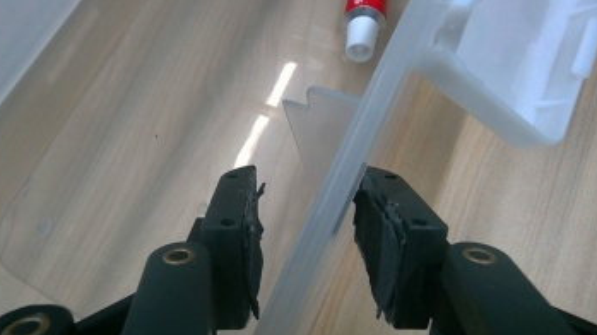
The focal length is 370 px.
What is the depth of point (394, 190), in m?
0.09
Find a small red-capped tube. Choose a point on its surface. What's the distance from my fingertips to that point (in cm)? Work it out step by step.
Where the fingertips would meet: at (315, 210), depth: about 11.2 cm
Small red-capped tube: at (361, 29), depth: about 17.4 cm
Ahead = object depth - fingertip depth = 17.4 - 11.2 = 6.2 cm
Right of the fingertips: about 2.8 cm
Down from the fingertips: about -8.4 cm
Distance = sqrt(ahead^2 + right^2 + down^2) = sqrt(6.2^2 + 2.8^2 + (-8.4)^2) = 10.8 cm
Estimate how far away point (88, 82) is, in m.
0.22
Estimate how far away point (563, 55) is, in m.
0.11
